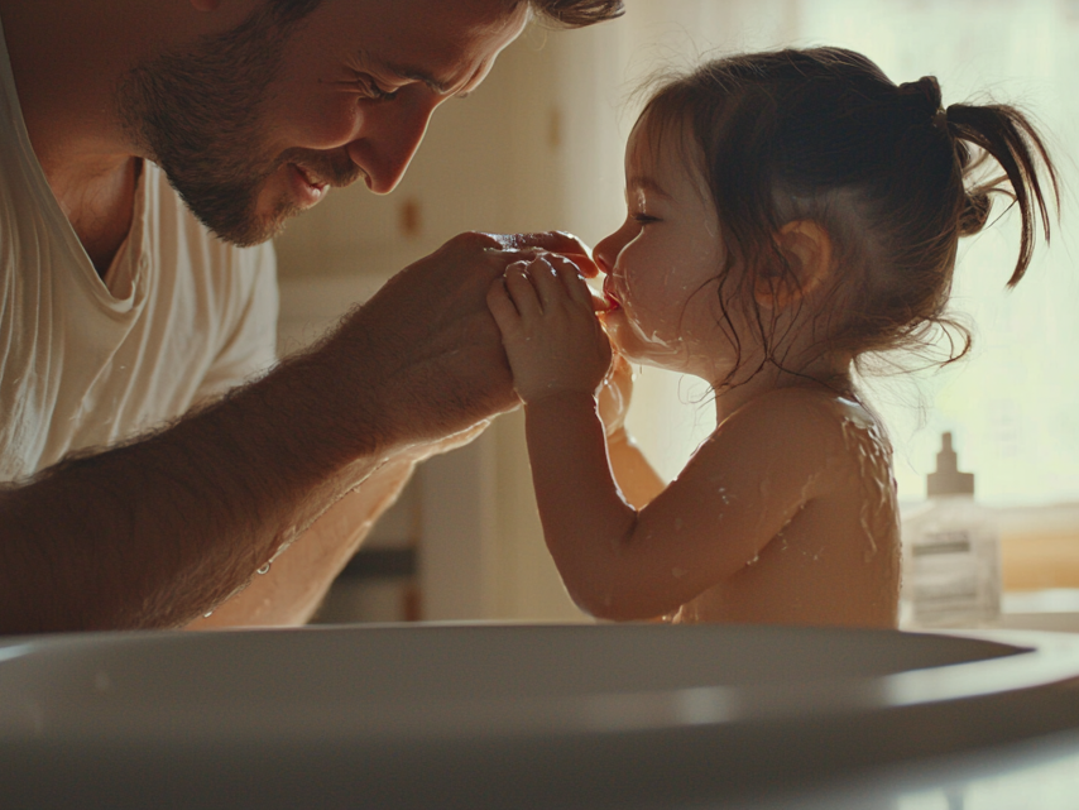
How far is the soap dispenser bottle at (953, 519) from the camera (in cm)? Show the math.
Edges: (950, 431), (950, 627)
True size ≈ 16.7 cm
Size in the image = 627 − 431 = 196 px
Focal length ≈ 1320 px
Distance = focal length × true size ÷ size in the image = 1320 × 16.7 ÷ 196 = 112.5 cm
